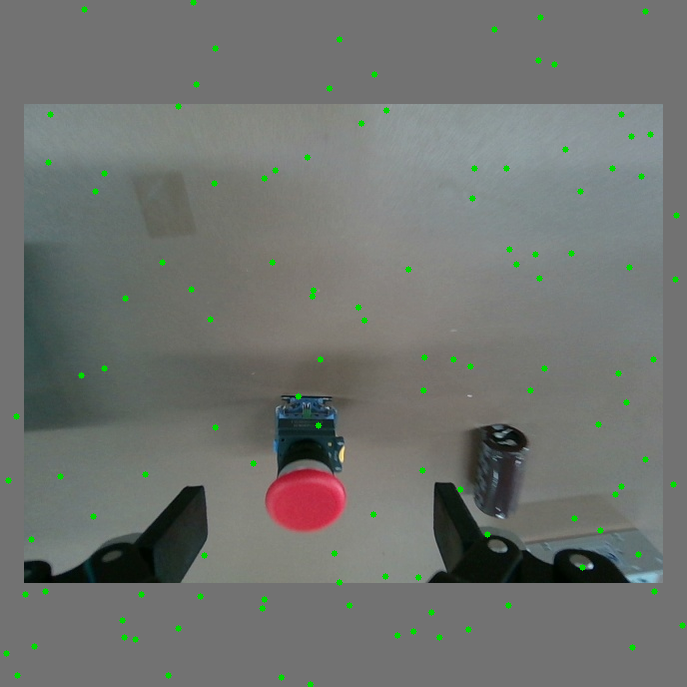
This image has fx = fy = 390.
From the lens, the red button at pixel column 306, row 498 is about 7.4 inches away.
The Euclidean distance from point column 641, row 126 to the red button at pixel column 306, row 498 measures 10.1 inches.
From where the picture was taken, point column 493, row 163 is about 7.9 inches away.
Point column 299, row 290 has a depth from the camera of 8.7 inches.
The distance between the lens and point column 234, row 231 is 8.0 inches.
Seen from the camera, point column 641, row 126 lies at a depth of 8.0 inches.
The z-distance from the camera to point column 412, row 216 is 8.2 inches.
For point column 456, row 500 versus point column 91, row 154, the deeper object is point column 91, row 154.
